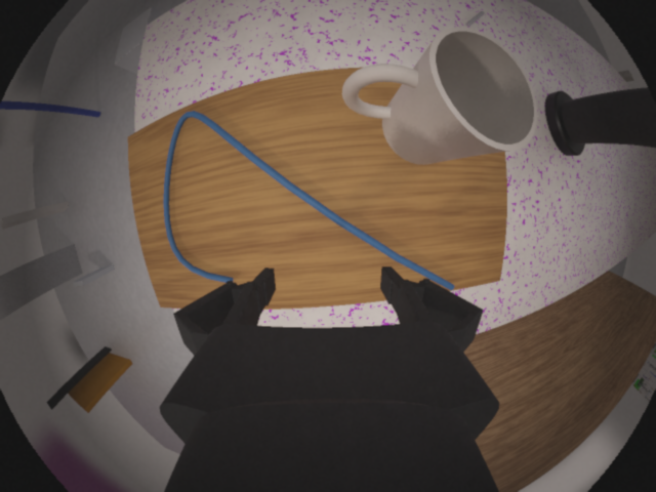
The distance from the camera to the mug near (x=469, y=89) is 10.8 cm.
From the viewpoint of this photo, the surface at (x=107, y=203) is 112.4 cm away.
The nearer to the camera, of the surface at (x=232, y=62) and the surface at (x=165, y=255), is the surface at (x=232, y=62).
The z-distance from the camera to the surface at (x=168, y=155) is 17.3 cm.
